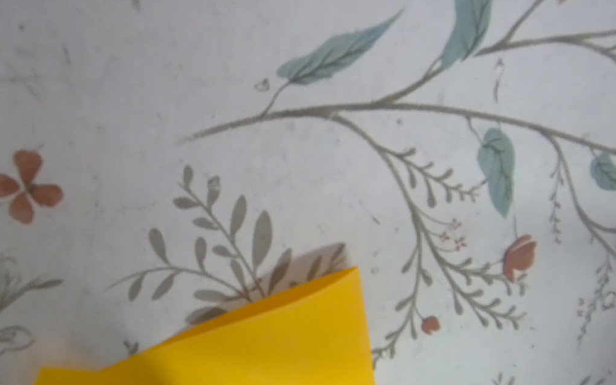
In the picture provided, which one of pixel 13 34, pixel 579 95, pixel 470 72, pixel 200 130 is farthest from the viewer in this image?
pixel 579 95

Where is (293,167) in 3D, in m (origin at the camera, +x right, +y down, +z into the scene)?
(-0.004, -0.005, 0.092)

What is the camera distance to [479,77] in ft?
0.373

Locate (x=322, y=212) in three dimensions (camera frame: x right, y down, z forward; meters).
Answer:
(0.002, 0.004, 0.098)

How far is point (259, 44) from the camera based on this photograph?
0.270 ft

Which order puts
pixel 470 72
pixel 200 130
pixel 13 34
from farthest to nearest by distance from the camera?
pixel 470 72 > pixel 200 130 > pixel 13 34

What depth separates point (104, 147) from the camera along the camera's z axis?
6.9cm

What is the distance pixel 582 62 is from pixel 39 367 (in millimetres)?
144

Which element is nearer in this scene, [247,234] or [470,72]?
[247,234]

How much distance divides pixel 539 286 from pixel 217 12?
11.8 centimetres

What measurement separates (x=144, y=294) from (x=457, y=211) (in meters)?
0.081

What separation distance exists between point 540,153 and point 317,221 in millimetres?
65

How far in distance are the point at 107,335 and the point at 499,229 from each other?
0.104m

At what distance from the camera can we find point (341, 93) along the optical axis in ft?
0.310

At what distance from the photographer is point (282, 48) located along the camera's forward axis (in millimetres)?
85

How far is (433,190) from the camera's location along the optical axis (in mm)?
114

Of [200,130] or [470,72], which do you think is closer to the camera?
[200,130]

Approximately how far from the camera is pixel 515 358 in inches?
5.78

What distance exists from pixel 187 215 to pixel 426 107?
0.196 feet

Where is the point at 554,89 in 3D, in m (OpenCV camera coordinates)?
(0.056, -0.023, 0.127)

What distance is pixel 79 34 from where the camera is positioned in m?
0.064

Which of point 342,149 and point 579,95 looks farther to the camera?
point 579,95

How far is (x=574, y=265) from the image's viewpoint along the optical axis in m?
0.149
